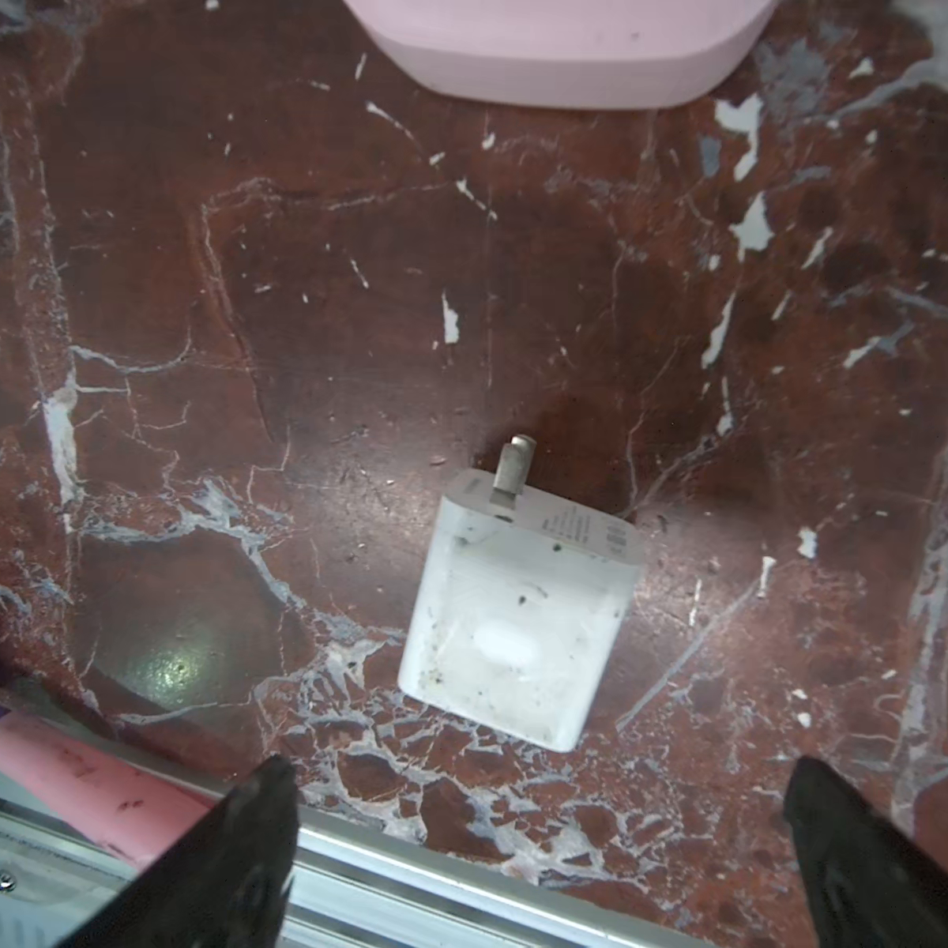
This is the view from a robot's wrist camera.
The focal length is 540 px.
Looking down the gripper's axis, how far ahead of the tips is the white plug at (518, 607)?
47 millimeters
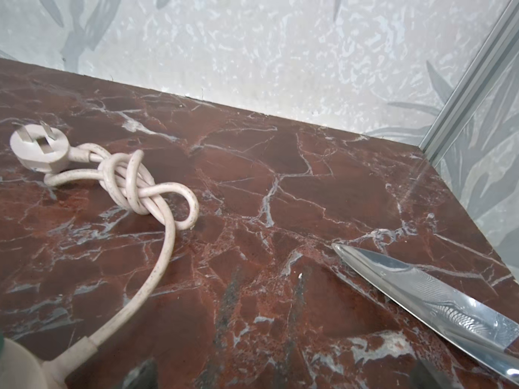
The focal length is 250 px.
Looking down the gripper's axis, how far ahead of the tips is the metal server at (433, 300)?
94 millimeters
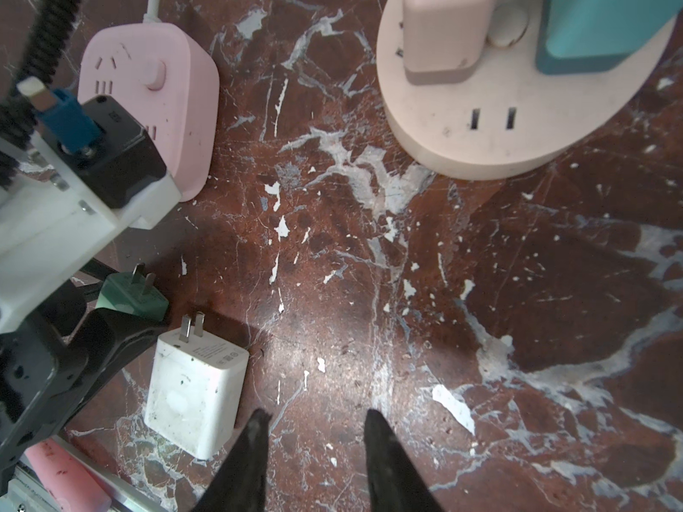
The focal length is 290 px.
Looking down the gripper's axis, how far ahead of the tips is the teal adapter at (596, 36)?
42 millimeters
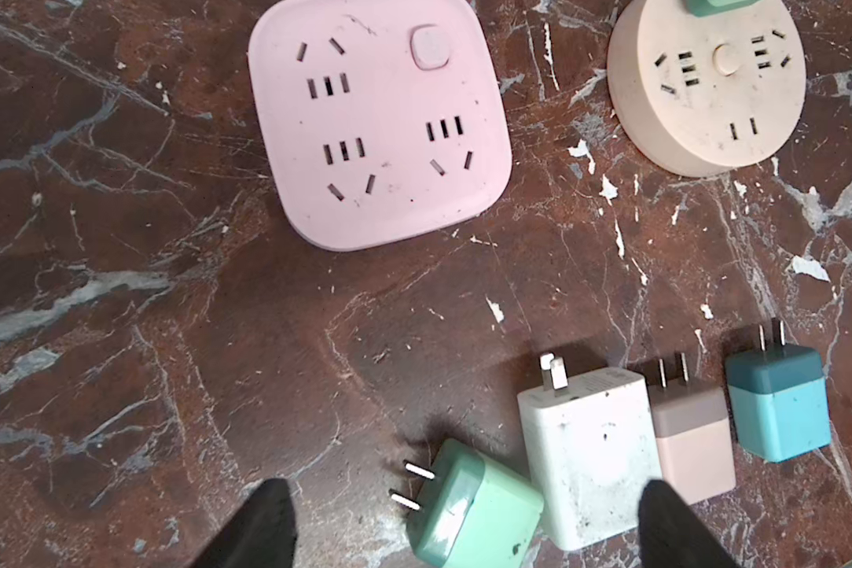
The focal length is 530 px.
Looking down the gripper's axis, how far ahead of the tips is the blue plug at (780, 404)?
129 millimeters
